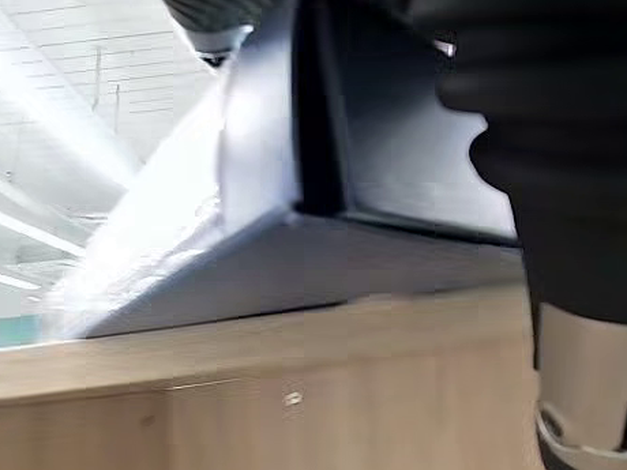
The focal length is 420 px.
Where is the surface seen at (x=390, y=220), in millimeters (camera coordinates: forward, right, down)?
(85, 16, -3)

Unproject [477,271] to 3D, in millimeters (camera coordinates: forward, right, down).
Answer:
(125, 50, 11)

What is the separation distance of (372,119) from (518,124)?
0.030 metres

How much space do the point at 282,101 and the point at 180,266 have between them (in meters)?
0.050

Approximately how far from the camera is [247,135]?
8.7 centimetres

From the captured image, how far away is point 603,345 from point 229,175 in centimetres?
7.8

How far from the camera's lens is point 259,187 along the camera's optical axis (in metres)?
0.082

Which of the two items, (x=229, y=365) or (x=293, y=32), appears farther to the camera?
(x=229, y=365)

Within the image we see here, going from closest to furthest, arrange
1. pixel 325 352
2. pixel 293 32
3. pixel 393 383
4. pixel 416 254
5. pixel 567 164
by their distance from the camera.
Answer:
1. pixel 567 164
2. pixel 293 32
3. pixel 416 254
4. pixel 325 352
5. pixel 393 383

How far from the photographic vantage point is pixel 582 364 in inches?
2.93

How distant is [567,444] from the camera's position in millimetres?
84

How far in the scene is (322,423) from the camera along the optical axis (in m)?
0.352

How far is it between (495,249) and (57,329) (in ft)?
0.631

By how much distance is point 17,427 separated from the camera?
25.6 cm

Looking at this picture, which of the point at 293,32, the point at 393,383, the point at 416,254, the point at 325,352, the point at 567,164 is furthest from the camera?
the point at 393,383

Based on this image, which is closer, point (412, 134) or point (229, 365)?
point (412, 134)

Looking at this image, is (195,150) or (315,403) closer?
(195,150)

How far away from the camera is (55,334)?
20.6 cm

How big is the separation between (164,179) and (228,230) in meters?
0.041

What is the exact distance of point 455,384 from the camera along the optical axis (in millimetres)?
327

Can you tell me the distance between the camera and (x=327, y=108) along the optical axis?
0.081 meters

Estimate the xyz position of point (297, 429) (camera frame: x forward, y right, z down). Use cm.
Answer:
(35.6, -1.3, 16.6)
